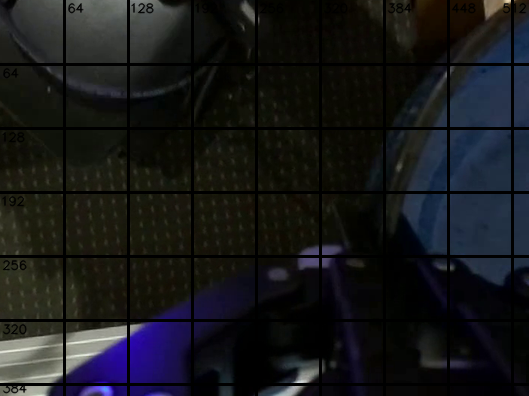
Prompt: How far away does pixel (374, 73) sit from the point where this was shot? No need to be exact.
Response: 1177 mm

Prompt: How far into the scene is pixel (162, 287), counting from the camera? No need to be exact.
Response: 1162 mm

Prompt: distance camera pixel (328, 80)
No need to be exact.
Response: 1170 mm

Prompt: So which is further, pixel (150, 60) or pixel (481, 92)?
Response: pixel (150, 60)

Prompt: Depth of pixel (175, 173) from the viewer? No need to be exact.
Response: 1152 mm

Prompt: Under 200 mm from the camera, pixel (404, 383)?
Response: yep

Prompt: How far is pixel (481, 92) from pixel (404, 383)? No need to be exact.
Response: 129 mm

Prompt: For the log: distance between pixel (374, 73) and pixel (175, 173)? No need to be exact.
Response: 477 mm

